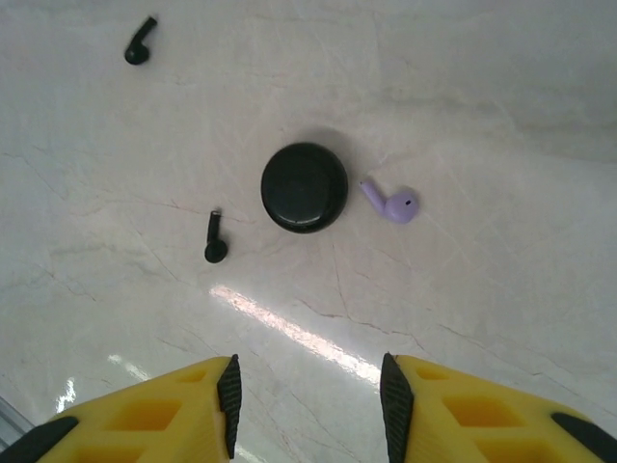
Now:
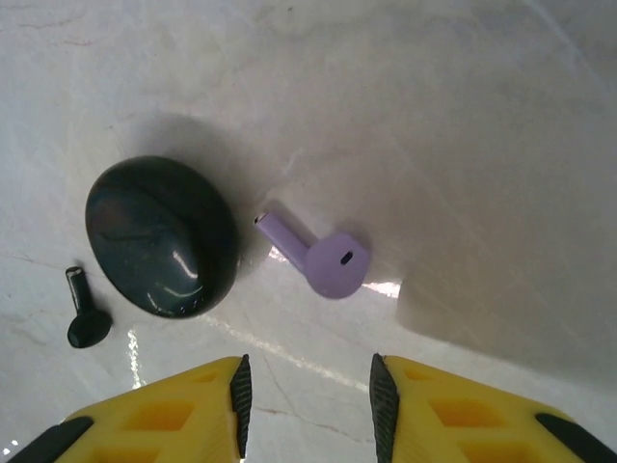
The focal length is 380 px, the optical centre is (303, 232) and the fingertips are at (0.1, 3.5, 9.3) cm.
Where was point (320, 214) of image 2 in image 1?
[394, 185]
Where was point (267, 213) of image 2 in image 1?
[366, 181]
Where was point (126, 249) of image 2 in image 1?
[291, 184]
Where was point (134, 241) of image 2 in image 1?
[296, 182]
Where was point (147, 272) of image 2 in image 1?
[299, 199]
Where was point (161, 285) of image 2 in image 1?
[304, 209]
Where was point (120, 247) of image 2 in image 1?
[288, 183]
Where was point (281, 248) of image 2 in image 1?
[370, 199]
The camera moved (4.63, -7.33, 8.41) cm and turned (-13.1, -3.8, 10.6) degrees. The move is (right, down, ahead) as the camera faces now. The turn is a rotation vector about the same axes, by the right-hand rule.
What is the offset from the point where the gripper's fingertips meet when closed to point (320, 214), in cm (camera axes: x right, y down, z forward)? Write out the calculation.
Match in image 1: (394, 185)
Lens distortion: small
Corrected for the turn = (394, 185) rotated by (13.1, 3.8, -10.6) degrees = (408, 71)
Disparity in y = 71 - 214 = -143 px
Pixels from centre = 71 - 232 = -161 px
Depth = (focal length * move down - pixels from centre * move ahead) / disparity = (380 * (-7.33) - (-161) * 8.41) / (-143) = (-2785.4 - (-1354.01)) / (-143) = -1431.39 / (-143) = 10.0 cm
Right of the camera = (x - centre x) * depth / focal length = (320 - 303) * 10.0 / 380 = 0.4 cm
Down from the camera = (y - centre y) * depth / focal length = (214 - 232) * 10.0 / 380 = -0.5 cm
Offset = (right, down, depth) - fingertips = (0.4, -0.5, 10.0) - (0.1, 3.5, 9.3) = (0.3, -4.0, 0.7) cm
Is that point where the fingertips would close? no
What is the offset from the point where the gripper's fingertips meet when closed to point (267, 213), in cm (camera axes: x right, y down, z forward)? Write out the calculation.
Match in image 1: (366, 181)
Lens distortion: small
Corrected for the turn = (366, 181) rotated by (13.1, 3.8, -10.6) degrees = (377, 73)
Disparity in y = 73 - 213 = -140 px
Pixels from centre = 73 - 232 = -159 px
Depth = (focal length * move down - pixels from centre * move ahead) / disparity = (380 * (-7.33) - (-159) * 8.41) / (-140) = (-2785.4 - (-1337.19)) / (-140) = -1448.21 / (-140) = 10.3 cm
Right of the camera = (x - centre x) * depth / focal length = (267 - 303) * 10.3 / 380 = -1.0 cm
Down from the camera = (y - centre y) * depth / focal length = (213 - 232) * 10.3 / 380 = -0.5 cm
Offset = (right, down, depth) - fingertips = (-1.0, -0.5, 10.3) - (0.1, 3.5, 9.3) = (-1.1, -4.0, 1.0) cm
Is that point where the fingertips would close? no
